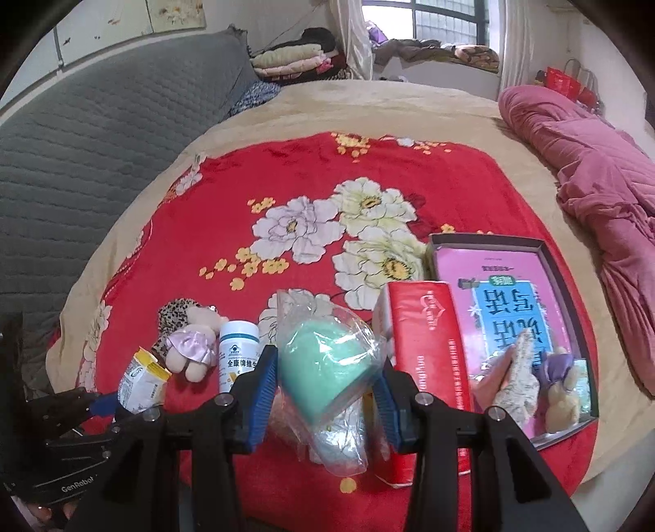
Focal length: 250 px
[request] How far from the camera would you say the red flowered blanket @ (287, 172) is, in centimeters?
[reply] Around 51.9 centimeters
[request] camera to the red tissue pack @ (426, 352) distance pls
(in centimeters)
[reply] Around 18.7 centimeters
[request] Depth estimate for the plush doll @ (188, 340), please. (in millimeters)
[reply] Around 248 millimeters
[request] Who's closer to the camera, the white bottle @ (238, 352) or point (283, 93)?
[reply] The white bottle @ (238, 352)
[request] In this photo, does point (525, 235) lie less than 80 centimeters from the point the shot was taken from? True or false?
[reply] True
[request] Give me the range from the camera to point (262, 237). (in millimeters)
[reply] Around 410 millimeters
